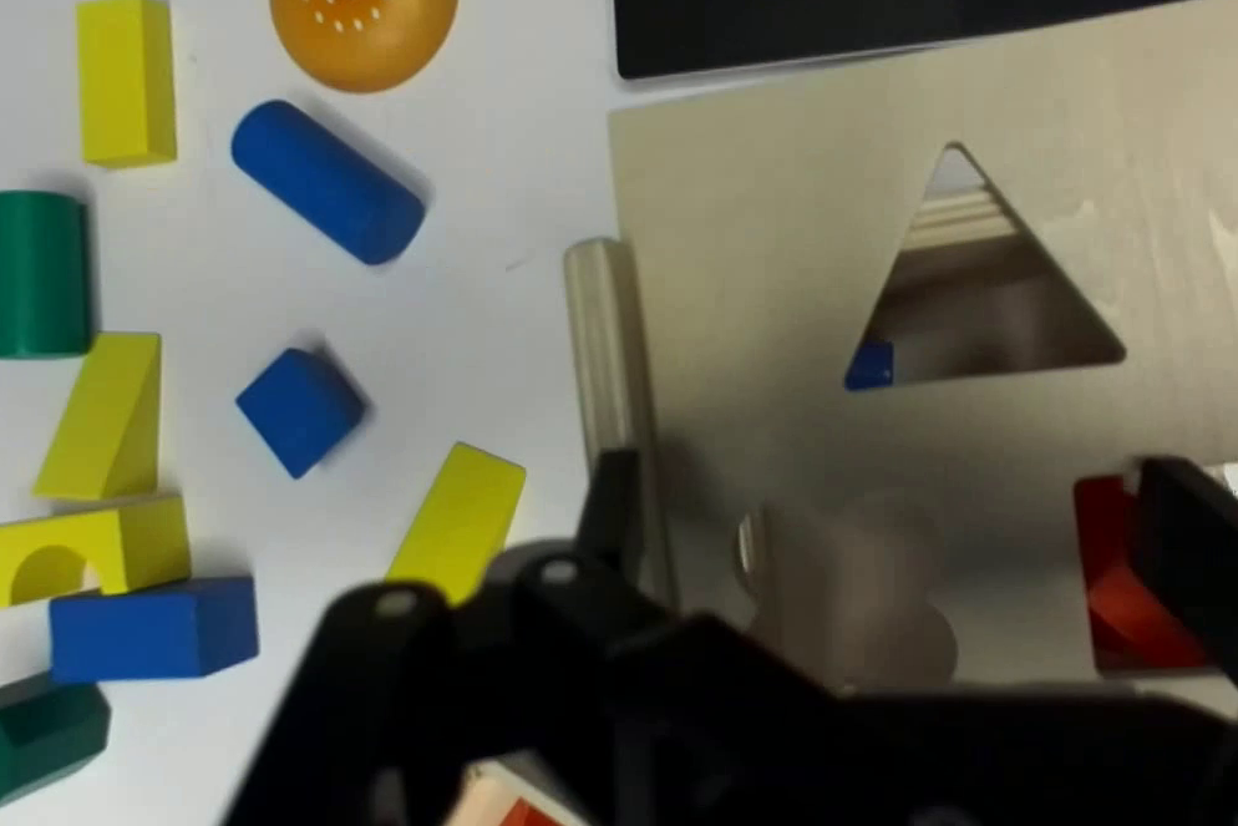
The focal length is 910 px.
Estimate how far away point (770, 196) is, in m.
0.169
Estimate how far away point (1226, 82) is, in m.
0.154
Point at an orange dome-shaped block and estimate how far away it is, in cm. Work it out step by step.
Location: (365, 6)
Edge pixels: (272, 11), (455, 11)
Size in pixels = 455 - 272 = 183 px
True size ≈ 6.5 cm
Distance = focal length · true size / size in pixels = 910 · 6.5 / 183 = 32.3 cm
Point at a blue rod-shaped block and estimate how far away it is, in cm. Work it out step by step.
Location: (329, 181)
Edge pixels: (241, 119), (409, 242)
Size in pixels = √((409 - 241)² + (242 - 119)²) = 208 px
True size ≈ 6.8 cm
Distance = focal length · true size / size in pixels = 910 · 6.8 / 208 = 29.8 cm
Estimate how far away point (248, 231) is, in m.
0.342
